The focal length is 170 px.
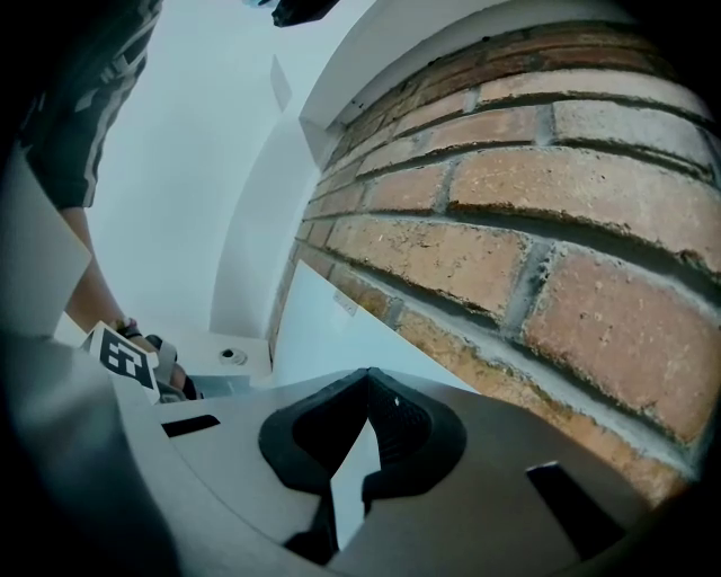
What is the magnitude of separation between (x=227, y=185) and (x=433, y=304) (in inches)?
23.64

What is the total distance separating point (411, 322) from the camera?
0.103 metres

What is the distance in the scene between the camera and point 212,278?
42.1 centimetres

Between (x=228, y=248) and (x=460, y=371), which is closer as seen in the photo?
(x=460, y=371)

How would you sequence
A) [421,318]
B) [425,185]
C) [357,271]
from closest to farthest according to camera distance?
[421,318] < [425,185] < [357,271]

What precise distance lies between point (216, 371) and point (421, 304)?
0.414 m

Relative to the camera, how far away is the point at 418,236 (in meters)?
0.117

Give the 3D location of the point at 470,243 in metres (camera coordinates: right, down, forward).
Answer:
(0.059, -0.024, 0.085)

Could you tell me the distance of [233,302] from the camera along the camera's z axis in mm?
465

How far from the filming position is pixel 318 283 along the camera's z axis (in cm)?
22.2

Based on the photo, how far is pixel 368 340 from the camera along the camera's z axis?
13.2 centimetres

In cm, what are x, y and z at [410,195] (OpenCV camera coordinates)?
(4.0, -7.9, 13.4)

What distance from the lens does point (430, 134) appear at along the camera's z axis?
12.9 centimetres

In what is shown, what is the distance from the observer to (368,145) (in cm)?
23.7

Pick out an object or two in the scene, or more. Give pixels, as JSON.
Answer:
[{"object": "brick wall", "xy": [541, 225]}]

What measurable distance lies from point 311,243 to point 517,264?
31.9 cm

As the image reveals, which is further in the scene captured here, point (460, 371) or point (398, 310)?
point (398, 310)

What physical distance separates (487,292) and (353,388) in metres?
0.086
